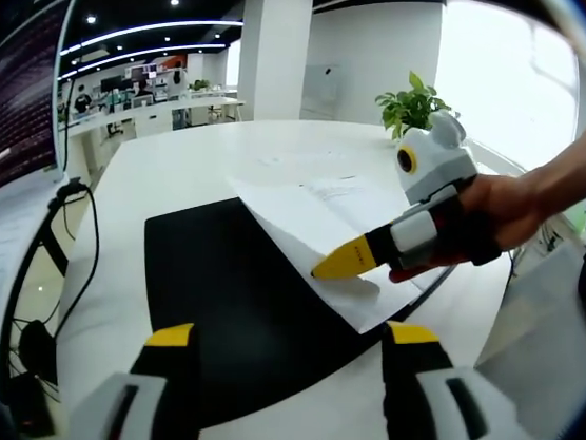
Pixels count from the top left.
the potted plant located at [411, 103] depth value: 77.5 cm
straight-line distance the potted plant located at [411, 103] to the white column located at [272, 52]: 229.4 cm
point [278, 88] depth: 258.4 cm
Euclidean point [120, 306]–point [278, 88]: 303.5 cm
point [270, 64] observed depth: 231.8 cm
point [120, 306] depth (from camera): 18.2 cm
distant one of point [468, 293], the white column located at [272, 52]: the white column located at [272, 52]
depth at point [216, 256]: 27.0 cm
